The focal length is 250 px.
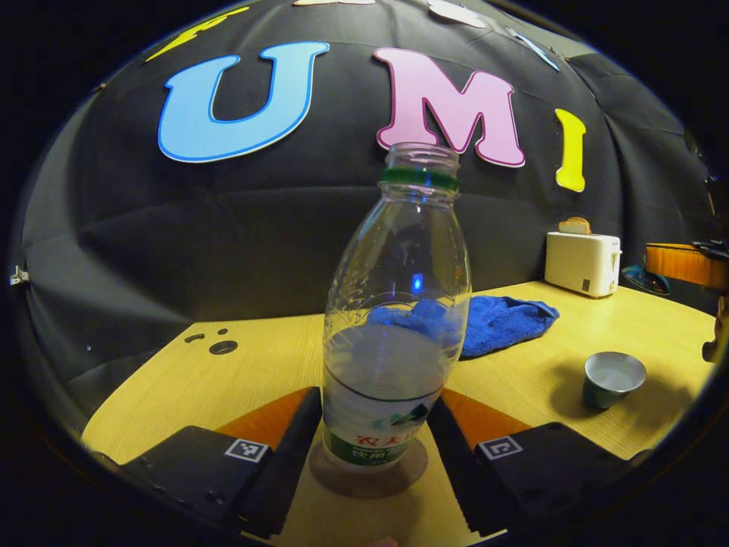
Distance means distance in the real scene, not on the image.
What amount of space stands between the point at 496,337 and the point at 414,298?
0.27 meters

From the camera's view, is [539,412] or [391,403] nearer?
[391,403]

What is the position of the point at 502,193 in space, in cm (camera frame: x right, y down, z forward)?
(27.6, -18.4, 40.8)

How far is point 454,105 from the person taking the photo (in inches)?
12.58

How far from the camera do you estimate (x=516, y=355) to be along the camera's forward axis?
10.06 inches

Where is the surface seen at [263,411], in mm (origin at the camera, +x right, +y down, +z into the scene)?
(-54, 83, 102)

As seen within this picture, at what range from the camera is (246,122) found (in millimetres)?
261

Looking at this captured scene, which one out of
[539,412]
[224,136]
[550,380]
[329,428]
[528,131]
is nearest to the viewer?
[329,428]

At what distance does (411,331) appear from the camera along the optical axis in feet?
0.28

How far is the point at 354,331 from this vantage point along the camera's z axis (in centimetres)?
8.9

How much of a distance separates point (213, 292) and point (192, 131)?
0.32m

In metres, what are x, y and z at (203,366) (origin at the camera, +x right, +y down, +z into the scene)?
(-0.227, 0.146, 0.262)

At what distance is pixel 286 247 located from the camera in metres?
0.36

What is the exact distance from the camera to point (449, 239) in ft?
0.28

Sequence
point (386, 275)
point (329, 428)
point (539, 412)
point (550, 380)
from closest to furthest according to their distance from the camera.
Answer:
1. point (386, 275)
2. point (329, 428)
3. point (539, 412)
4. point (550, 380)

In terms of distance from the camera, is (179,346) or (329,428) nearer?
(329,428)

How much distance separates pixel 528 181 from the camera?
0.41m

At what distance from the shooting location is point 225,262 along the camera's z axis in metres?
0.35

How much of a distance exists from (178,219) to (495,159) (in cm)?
57.5

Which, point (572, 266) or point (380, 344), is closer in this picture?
point (380, 344)

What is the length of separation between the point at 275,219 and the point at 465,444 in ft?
1.21

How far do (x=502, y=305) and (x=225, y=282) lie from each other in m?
0.48

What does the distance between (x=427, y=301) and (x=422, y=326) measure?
1.0 centimetres
